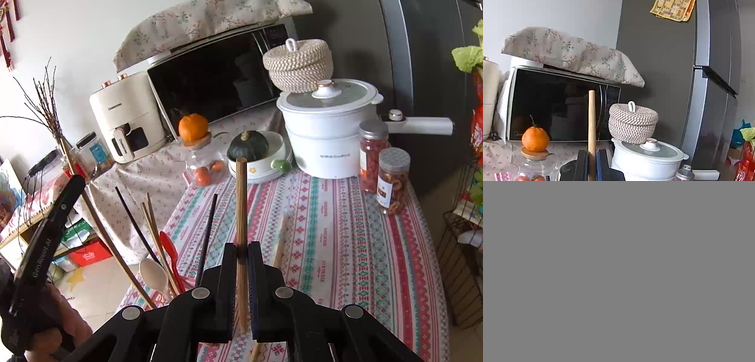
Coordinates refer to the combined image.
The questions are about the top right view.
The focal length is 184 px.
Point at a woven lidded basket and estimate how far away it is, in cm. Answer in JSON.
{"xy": [632, 120], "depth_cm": 56.4}
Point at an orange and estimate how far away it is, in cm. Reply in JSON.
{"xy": [535, 139], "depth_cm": 50.6}
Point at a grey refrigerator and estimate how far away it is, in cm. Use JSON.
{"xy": [681, 56], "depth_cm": 77.3}
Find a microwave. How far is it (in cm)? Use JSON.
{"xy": [562, 106], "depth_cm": 68.2}
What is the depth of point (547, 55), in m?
0.578
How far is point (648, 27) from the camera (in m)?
0.949
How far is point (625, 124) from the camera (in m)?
0.582
